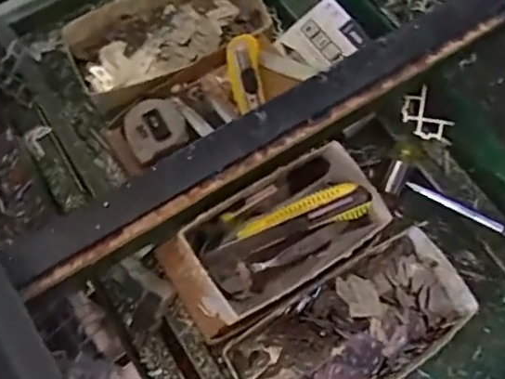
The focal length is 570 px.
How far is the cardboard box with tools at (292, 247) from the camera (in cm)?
54.6
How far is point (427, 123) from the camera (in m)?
0.665
